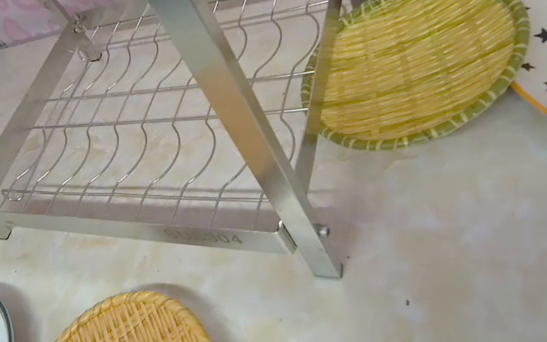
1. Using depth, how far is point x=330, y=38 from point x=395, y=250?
Roughly 7.4 inches.
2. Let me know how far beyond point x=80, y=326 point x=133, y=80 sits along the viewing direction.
The gap is 7.8 inches.
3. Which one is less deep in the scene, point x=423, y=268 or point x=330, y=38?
Point x=423, y=268 is nearer.
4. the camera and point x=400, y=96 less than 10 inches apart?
no
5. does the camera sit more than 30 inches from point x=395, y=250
no
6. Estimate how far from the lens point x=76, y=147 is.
Roughly 21.8 inches.
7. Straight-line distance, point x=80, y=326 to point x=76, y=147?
That's roughly 9.4 inches.
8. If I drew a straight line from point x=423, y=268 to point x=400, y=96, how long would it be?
About 5.3 inches.
